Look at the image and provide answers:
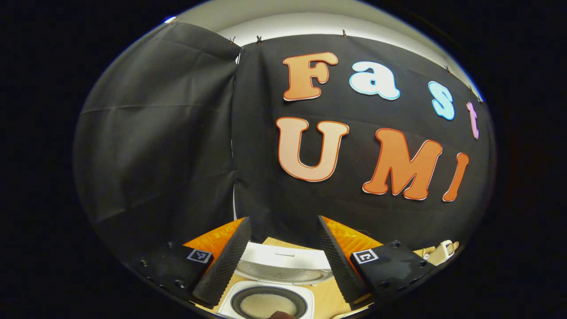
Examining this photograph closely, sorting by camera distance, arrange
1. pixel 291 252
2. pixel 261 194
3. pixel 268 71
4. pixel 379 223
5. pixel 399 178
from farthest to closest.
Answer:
1. pixel 261 194
2. pixel 268 71
3. pixel 379 223
4. pixel 399 178
5. pixel 291 252

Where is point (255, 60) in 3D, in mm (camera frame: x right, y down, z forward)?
(-176, -751, 690)

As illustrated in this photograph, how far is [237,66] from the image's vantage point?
0.726 m

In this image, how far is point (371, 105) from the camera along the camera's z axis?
450mm

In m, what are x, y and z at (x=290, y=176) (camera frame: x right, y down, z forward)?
(0.041, 0.089, 0.718)

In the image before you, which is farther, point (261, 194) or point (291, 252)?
point (261, 194)

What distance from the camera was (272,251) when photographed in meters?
0.174

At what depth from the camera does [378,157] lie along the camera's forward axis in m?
0.470

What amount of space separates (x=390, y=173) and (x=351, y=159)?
0.617ft

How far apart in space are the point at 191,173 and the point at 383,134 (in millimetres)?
867

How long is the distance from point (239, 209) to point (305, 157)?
2.194ft

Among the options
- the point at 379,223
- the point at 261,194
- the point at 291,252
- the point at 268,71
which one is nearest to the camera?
the point at 291,252

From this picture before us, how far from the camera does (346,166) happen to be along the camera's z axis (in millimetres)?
553

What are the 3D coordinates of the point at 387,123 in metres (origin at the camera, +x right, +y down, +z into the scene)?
(0.418, -0.171, 0.432)

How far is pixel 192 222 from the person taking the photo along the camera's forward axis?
58.8 centimetres

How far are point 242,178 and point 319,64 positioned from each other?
2.916 feet

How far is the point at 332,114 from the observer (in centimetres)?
54.8

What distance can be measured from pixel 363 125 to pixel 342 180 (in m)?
0.282

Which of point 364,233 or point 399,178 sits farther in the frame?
point 364,233

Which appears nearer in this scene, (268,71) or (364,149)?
(364,149)

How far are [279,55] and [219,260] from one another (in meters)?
0.962

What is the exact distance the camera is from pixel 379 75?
0.397 m

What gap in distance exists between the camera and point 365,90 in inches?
17.71
